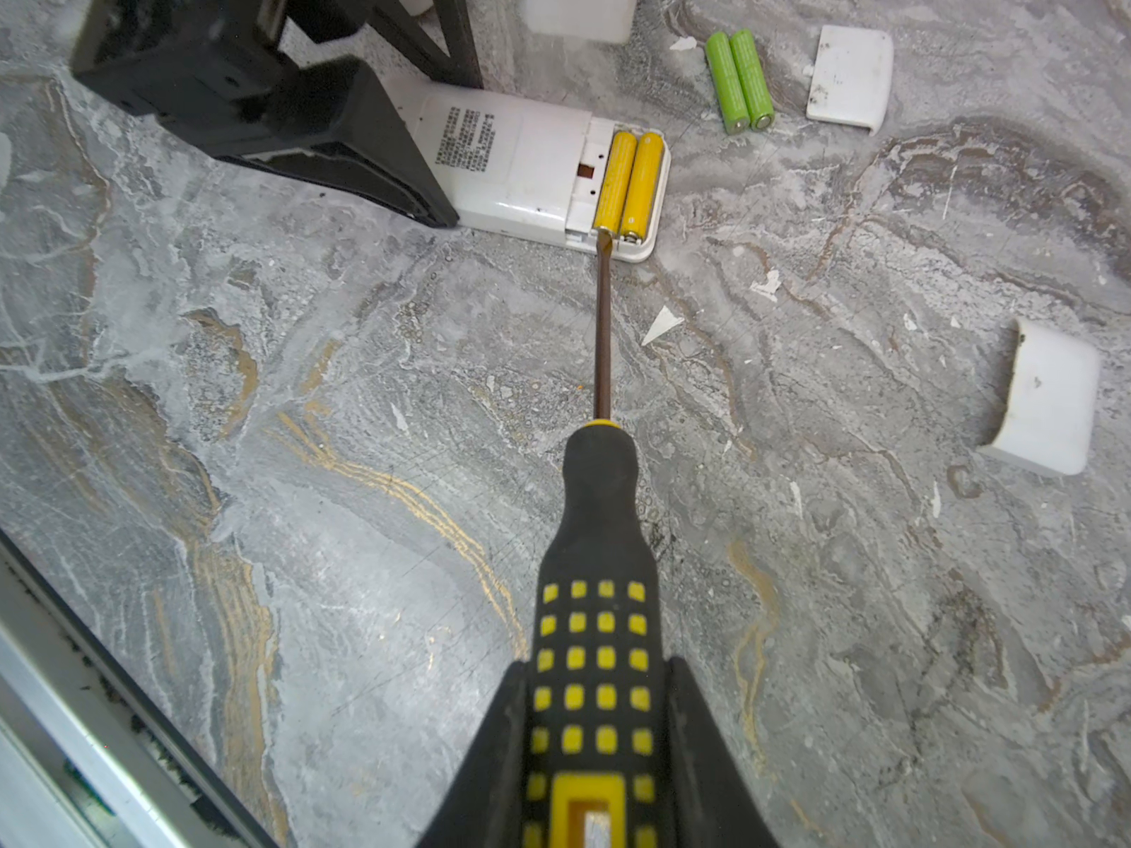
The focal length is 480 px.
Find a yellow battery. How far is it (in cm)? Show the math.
Location: (622, 145)
Edges: (605, 229), (626, 130)
Apparent size = sqrt((626 - 605)**2 + (229 - 130)**2) = 101 px
True size ~ 4.1 cm
Depth = focal length * true size / apparent size = 480 * 4.1 / 101 = 19.5 cm
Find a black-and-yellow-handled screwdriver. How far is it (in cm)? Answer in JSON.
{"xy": [599, 764], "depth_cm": 6.6}
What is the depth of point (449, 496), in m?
0.18
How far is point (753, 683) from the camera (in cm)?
17.2
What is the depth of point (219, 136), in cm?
13.3
